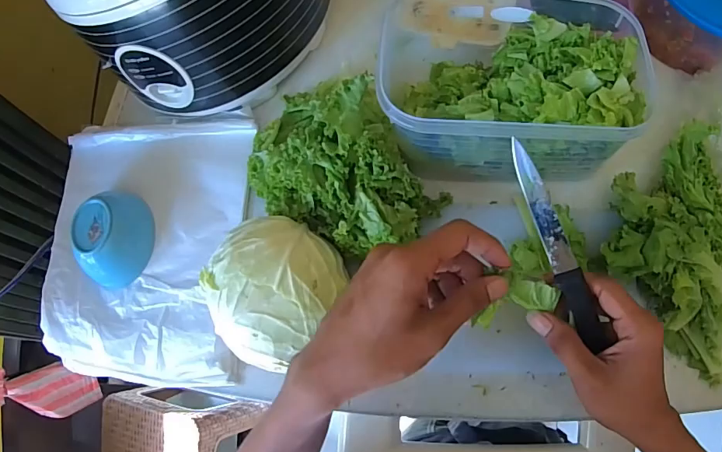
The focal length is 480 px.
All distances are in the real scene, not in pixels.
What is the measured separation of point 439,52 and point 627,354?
0.319 m

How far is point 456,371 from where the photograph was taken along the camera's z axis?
1.274ft

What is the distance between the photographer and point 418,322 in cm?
26.7

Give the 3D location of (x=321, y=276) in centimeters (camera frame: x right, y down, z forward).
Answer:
(-3.0, 3.7, 35.3)

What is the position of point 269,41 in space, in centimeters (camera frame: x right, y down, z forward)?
(-8.8, -16.4, 40.6)

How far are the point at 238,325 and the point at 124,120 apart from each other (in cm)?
32.4

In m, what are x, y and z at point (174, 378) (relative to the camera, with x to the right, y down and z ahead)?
(-0.181, 0.140, 0.411)

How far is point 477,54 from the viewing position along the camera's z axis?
0.439m

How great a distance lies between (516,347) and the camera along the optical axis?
382mm

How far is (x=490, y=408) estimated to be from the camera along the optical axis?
1.239 ft

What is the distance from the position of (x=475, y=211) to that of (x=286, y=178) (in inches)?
6.58

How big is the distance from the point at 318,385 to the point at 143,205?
306mm

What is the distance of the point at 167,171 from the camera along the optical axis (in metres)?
0.464

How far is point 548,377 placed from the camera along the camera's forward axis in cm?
37.5

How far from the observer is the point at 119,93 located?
0.516 meters

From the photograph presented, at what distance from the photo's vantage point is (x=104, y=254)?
0.438m
